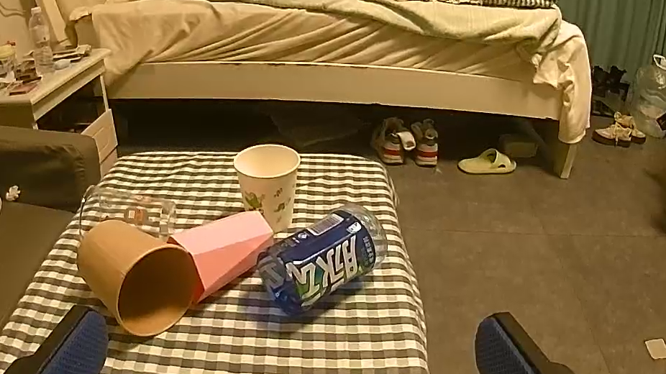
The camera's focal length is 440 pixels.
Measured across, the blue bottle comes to 6 cm.
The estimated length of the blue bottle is 12 cm.
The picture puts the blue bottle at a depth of 37 cm.
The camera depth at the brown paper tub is 40 cm.
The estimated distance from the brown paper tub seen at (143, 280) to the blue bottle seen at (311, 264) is 17 cm.
